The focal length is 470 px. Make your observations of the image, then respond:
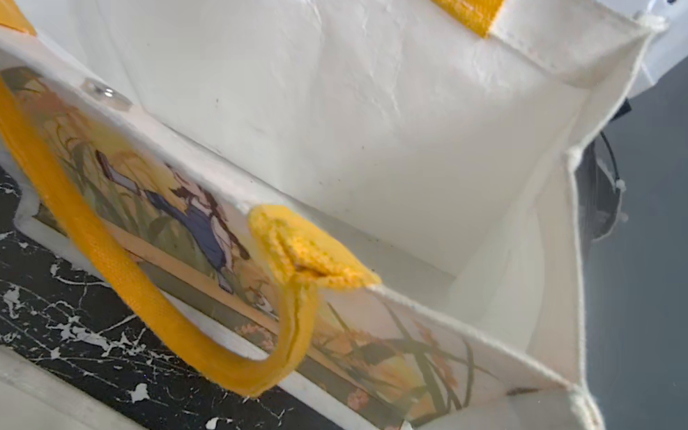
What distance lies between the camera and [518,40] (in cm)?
19.6

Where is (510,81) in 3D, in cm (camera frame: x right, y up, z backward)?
(7.5, 5.6, -20.8)

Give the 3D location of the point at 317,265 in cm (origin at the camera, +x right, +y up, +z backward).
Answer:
(-0.7, -1.3, -12.6)

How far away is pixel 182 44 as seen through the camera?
0.288 m

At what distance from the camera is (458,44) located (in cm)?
21.1

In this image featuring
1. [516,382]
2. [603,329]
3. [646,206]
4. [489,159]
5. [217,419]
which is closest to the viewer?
[516,382]

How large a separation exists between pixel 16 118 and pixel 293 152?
0.154 metres

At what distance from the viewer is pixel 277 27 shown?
25.5cm

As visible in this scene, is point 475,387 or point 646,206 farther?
point 646,206

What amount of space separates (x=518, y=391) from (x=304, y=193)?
0.232 metres

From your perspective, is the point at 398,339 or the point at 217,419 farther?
the point at 217,419

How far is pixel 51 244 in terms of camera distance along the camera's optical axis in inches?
13.69

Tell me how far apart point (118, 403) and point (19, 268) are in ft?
0.388

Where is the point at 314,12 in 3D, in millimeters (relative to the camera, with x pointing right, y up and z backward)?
(-15, 96, -240)

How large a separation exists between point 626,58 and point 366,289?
0.137 m

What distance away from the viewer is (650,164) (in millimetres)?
455

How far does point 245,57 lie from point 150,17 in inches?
2.32

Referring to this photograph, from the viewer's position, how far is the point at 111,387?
0.310 metres

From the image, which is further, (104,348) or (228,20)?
(104,348)

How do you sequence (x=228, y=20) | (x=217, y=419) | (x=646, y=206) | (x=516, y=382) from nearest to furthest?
(x=516, y=382) → (x=228, y=20) → (x=217, y=419) → (x=646, y=206)

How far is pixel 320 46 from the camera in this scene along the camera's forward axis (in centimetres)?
25.0

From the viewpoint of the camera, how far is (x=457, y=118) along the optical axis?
235 millimetres

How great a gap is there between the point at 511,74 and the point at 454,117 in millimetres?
37
